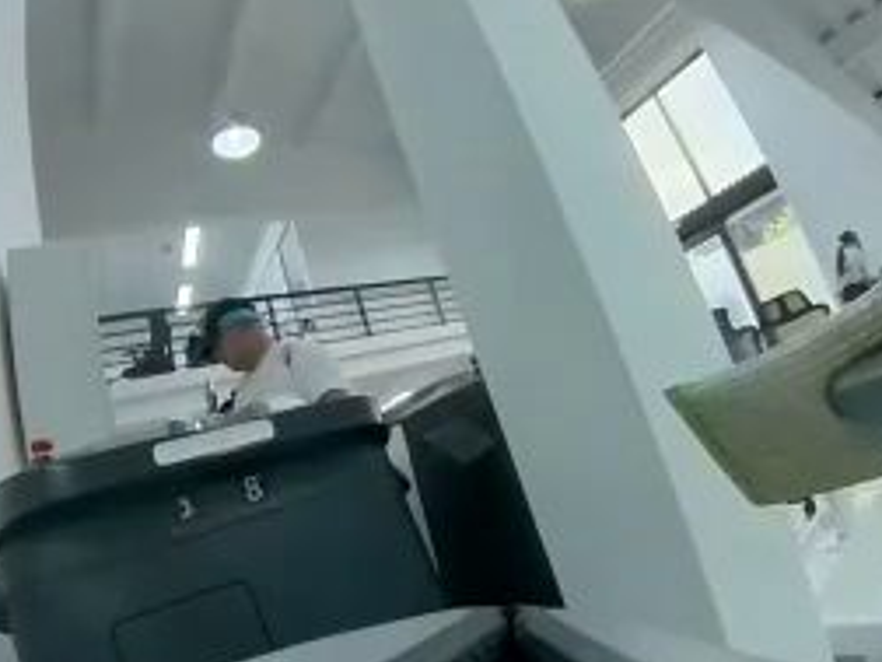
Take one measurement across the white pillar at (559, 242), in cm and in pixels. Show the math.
Real size: about 30.2 cm
Opposite edges: (456, 281), (660, 205)
Size in the image = sqrt((660 - 456)^2 + (281 - 205)^2) = 218 px
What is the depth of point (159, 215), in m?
3.93
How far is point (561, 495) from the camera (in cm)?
67.1
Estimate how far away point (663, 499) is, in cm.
54.7
